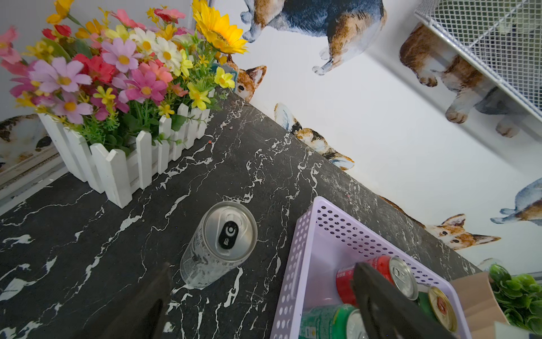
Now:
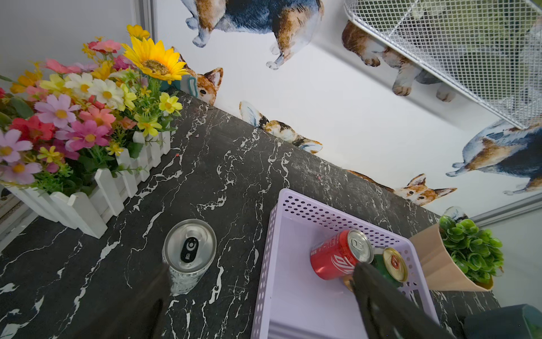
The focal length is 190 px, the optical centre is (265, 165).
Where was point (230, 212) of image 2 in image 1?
[255, 211]
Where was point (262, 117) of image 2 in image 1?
[295, 123]
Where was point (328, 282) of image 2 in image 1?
hidden
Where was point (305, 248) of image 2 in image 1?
[330, 267]
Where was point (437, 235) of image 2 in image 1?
[487, 285]
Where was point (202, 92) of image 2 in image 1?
[240, 88]
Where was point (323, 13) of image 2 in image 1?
[385, 23]
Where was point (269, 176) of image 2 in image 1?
[298, 183]
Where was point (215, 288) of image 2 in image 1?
[232, 291]
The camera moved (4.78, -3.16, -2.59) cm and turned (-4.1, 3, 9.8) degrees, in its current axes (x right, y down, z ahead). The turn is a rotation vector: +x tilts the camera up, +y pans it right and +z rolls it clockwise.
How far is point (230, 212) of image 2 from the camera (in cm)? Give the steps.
Same point in image 1: (255, 211)
Lens distortion: small
With the camera's turn undone = (255, 211) rotated by (4.1, -3, -9.8) degrees = (252, 199)
Disparity in x = 252 - 230 = 22 px
Pixels from centre = 252 - 265 = -13 px
Depth = (focal length × move right - pixels from centre × move ahead) / disparity = (190 × 4.78 - (-13) × (-2.59)) / 22 = (908.2 - 33.67) / 22 = 874.53 / 22 = 39.8 cm
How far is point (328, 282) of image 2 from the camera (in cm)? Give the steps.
Same point in image 1: hidden, so can't triangulate
Depth by eye ≈ 39.0 cm
